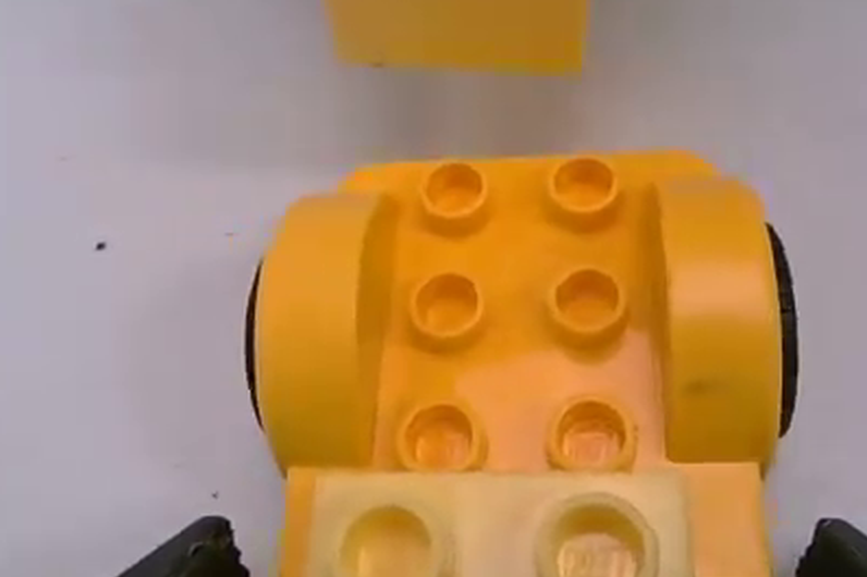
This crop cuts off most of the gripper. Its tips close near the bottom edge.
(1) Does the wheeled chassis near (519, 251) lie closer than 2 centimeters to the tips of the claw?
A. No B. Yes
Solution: A. No
